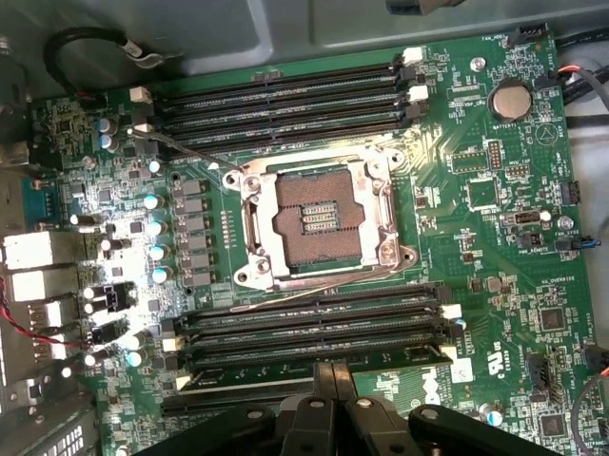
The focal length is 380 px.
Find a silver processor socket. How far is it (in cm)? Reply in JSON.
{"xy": [319, 221], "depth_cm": 21.2}
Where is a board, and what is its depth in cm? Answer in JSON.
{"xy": [419, 153], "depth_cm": 21.0}
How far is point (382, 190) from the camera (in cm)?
20.7
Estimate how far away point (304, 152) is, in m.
0.213
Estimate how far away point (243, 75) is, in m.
0.215
